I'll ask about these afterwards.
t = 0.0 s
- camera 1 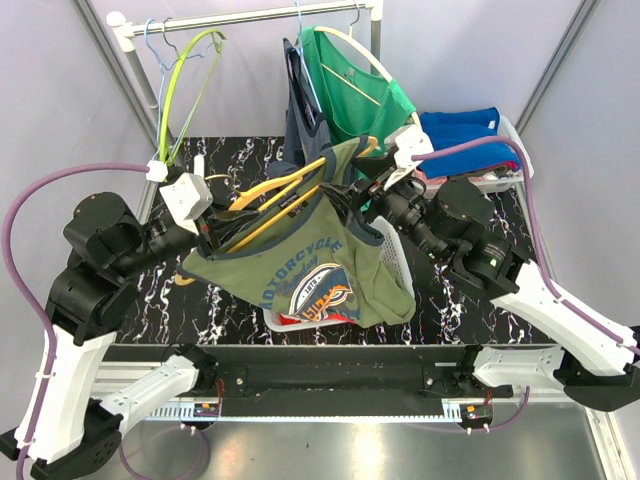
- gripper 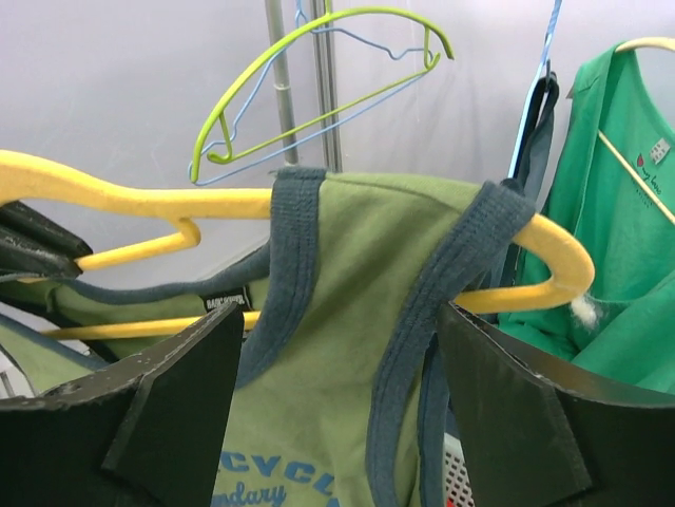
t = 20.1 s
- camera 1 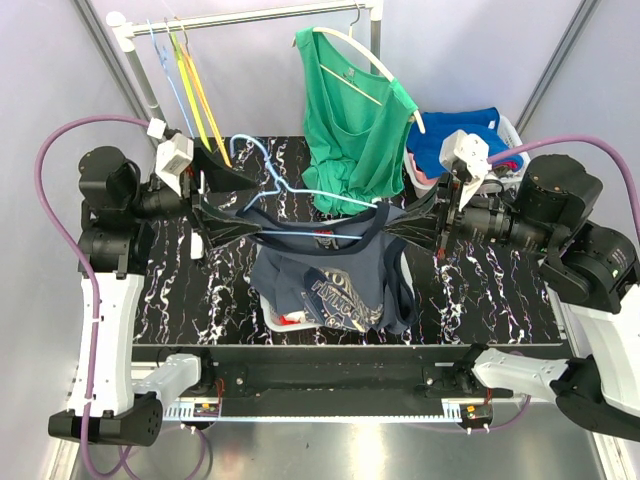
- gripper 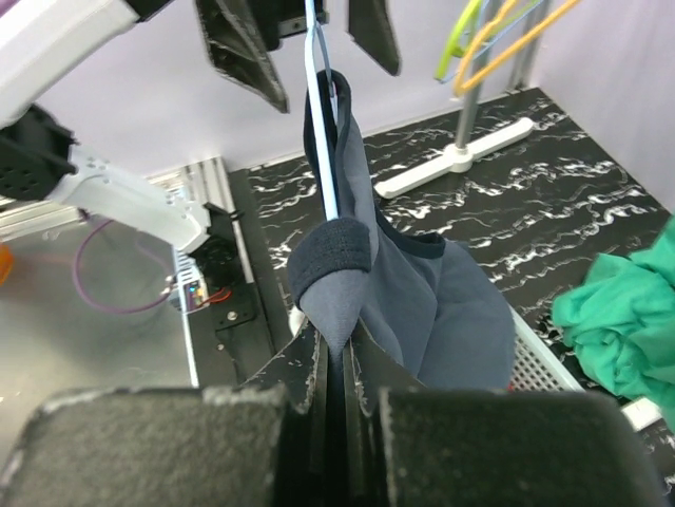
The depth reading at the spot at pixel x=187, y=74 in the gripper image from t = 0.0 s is 68.4 centimetres.
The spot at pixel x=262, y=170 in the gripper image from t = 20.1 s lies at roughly 87.5 centimetres from the camera.
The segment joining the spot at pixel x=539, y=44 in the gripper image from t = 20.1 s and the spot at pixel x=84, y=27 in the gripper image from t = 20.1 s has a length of 90.6 centimetres.
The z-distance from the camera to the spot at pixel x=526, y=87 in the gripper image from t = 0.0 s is 60.5 centimetres.
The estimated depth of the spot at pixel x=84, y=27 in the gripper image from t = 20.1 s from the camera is 34.4 centimetres.
